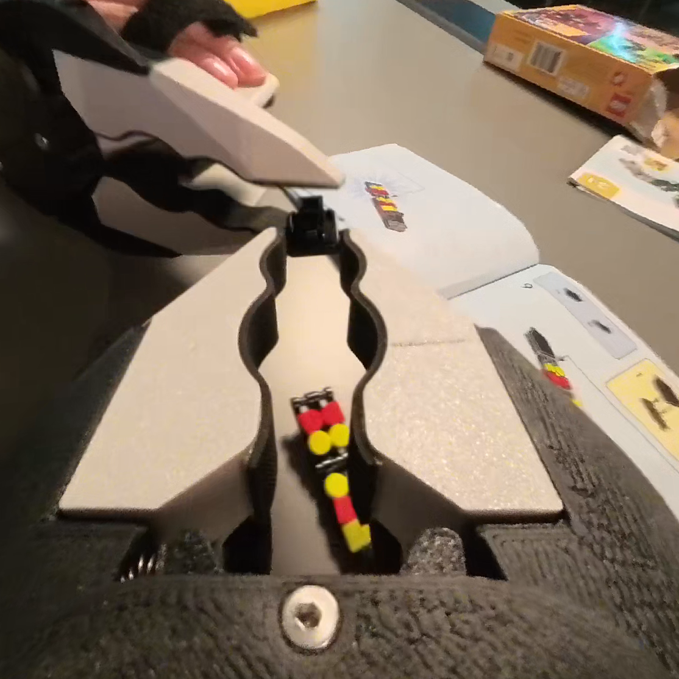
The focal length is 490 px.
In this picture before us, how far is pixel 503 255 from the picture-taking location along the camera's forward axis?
0.871 feet

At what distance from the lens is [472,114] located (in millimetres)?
385

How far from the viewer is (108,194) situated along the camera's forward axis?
6.98 inches

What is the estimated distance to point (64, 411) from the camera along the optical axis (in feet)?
0.256

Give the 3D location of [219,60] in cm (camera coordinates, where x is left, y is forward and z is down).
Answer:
(4.2, 15.9, -10.0)

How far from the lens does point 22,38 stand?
14.3 cm

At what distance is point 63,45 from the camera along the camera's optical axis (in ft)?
0.454

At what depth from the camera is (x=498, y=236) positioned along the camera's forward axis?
26.9 centimetres

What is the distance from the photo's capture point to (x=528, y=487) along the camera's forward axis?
0.071m

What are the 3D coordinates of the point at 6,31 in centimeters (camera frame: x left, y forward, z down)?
(11.0, 14.4, -10.3)

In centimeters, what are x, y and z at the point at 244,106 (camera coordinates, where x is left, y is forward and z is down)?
(2.9, 13.8, -7.2)

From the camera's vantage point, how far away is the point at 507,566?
0.063 metres
